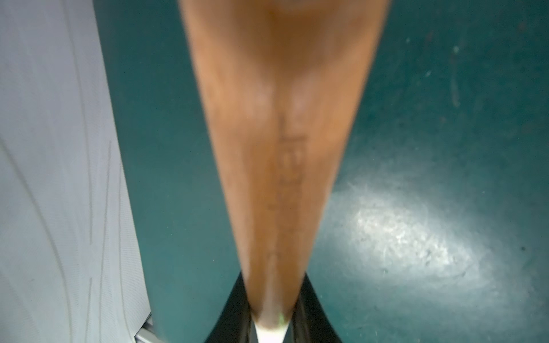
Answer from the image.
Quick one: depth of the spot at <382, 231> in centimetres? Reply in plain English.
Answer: Roughly 11.3 cm from the viewpoint.
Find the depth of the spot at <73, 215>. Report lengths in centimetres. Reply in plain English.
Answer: Estimated at 17.3 cm.
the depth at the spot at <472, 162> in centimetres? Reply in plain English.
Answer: It's 8.7 cm away.
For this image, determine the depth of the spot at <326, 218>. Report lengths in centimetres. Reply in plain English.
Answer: The spot at <326, 218> sits about 12.1 cm away.
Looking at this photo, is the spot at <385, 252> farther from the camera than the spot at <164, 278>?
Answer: Nope.
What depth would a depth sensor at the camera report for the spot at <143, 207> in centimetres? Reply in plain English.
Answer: Somewhere near 17.6 cm.
